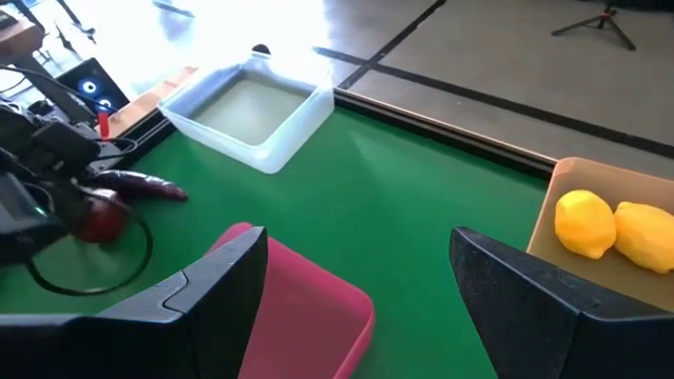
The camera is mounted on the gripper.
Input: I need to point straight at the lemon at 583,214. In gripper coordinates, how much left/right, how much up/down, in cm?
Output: right: 23.2 cm; down: 8.4 cm
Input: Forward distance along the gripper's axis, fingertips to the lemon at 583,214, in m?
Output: about 0.209 m
